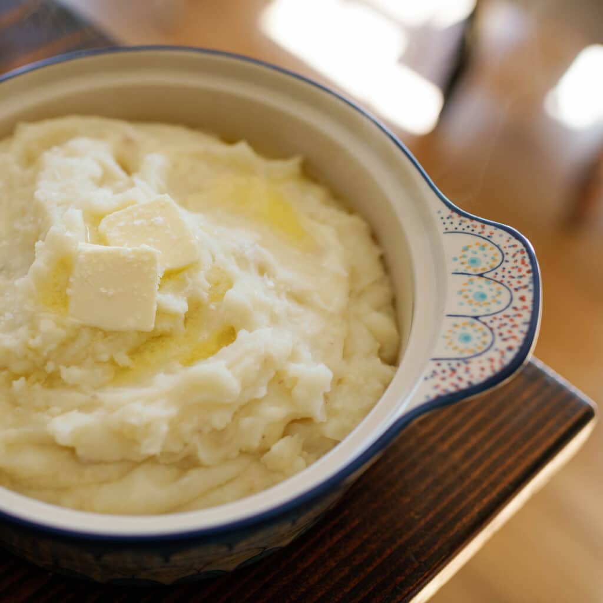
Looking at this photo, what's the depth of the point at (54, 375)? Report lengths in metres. About 0.376 metres.
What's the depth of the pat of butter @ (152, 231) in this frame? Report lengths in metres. It's roughly 0.393 metres from the lens.
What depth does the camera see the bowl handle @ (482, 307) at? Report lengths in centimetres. It's roughly 36.6 centimetres from the lens.
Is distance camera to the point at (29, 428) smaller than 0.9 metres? yes
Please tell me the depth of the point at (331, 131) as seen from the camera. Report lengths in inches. 18.0 inches from the camera.
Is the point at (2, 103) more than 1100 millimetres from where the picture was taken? no
